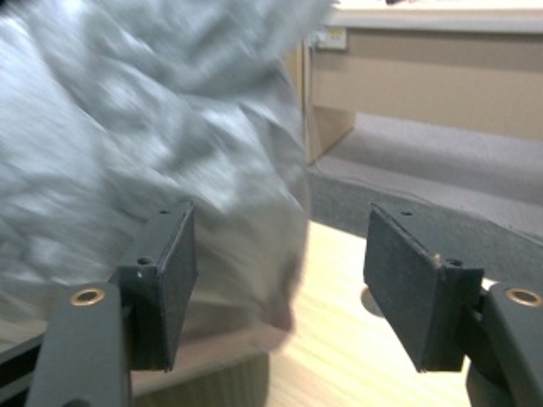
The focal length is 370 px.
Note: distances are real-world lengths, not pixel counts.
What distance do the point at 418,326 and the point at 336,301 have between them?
0.334 metres

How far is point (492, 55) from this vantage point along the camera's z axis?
128.5 centimetres

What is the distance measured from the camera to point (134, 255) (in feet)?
0.227

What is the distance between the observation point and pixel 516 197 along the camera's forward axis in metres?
1.625

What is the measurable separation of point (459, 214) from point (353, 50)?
2.614 ft

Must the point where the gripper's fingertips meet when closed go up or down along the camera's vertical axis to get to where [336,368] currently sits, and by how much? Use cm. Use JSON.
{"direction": "down", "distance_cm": 14.4}

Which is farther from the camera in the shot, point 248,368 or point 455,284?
point 248,368

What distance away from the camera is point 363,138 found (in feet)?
7.111

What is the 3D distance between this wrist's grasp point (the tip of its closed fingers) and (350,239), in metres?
0.390

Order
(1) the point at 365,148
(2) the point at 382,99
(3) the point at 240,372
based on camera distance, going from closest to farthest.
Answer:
(3) the point at 240,372, (2) the point at 382,99, (1) the point at 365,148

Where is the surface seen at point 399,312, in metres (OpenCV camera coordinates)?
(0.030, 0.026, 0.089)

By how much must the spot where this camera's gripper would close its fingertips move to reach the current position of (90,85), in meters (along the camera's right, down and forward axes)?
(-0.060, -0.045, 0.003)

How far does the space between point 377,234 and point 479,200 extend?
5.712ft

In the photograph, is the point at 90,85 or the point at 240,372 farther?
the point at 240,372

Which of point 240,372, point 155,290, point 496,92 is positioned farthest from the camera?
point 496,92

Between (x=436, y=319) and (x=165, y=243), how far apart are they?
0.057m

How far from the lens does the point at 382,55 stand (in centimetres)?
148.1

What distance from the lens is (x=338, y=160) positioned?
1.972m

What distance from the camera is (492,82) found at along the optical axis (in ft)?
4.350

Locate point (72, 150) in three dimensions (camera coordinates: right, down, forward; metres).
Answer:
(-0.059, -0.016, 0.106)

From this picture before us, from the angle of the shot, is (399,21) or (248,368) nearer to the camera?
(248,368)

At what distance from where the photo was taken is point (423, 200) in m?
1.639

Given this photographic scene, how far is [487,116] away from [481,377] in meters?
1.557

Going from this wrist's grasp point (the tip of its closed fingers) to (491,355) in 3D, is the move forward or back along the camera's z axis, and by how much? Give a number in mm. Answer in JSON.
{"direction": "back", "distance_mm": 44}

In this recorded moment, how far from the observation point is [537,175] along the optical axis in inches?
69.51

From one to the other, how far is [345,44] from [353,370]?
1.461 metres

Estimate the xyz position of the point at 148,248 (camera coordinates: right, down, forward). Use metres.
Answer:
(-0.024, 0.009, 0.072)
